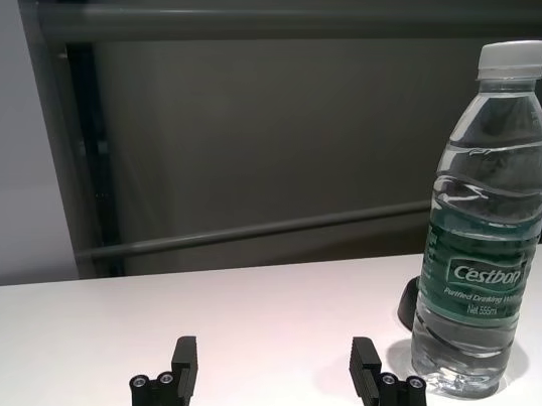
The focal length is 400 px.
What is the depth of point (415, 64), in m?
0.909
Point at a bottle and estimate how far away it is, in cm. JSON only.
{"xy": [493, 176], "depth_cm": 21.8}
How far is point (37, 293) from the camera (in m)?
0.437
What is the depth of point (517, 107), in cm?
21.2
